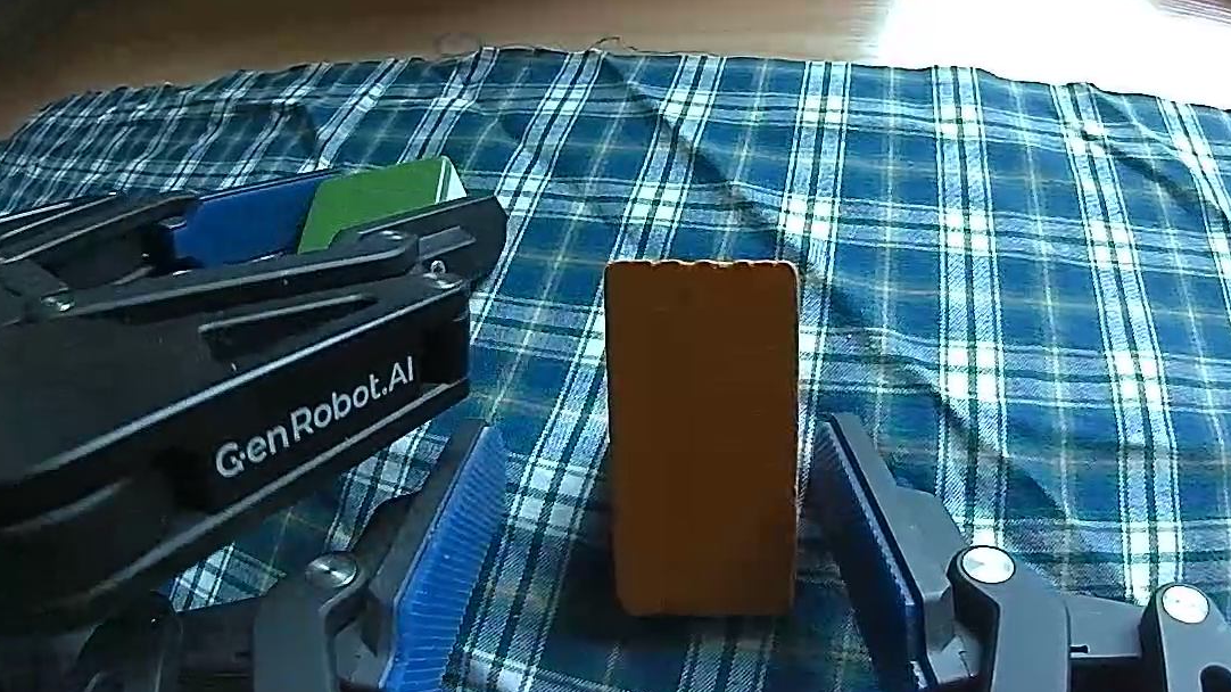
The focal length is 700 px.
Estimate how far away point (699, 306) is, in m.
0.105
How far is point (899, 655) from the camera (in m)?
0.068
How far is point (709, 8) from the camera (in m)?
0.233
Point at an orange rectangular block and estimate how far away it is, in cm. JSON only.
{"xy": [701, 342], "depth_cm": 10.5}
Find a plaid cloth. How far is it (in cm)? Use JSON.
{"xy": [1162, 342], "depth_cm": 12.7}
